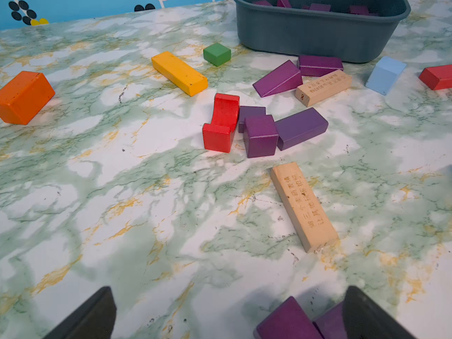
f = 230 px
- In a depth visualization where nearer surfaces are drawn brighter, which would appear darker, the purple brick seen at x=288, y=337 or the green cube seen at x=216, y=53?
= the green cube
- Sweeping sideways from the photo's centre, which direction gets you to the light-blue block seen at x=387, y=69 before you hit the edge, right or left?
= right
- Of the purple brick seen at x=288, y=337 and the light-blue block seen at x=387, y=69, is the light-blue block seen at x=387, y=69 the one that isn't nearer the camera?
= yes
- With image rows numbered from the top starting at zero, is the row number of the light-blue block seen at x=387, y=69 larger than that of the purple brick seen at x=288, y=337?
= no
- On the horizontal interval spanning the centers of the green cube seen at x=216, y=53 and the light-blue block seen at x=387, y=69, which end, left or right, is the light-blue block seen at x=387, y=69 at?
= right
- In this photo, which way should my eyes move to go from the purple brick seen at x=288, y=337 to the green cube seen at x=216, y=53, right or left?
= left
